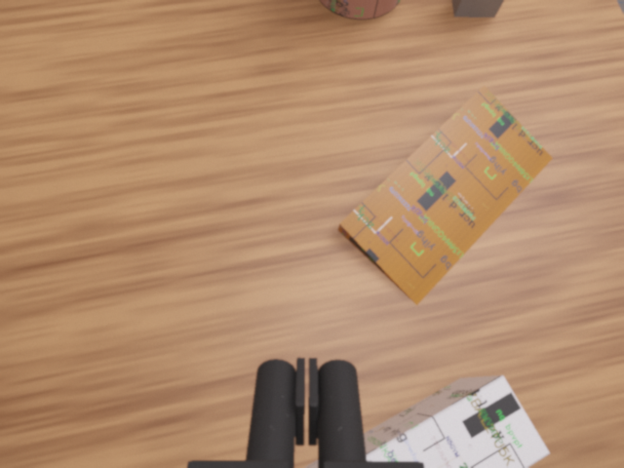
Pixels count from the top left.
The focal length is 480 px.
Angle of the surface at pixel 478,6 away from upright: 0°
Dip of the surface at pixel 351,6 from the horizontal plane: 90°
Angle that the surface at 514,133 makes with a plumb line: 79°
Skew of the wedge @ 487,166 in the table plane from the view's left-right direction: 45°
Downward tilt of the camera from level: 72°
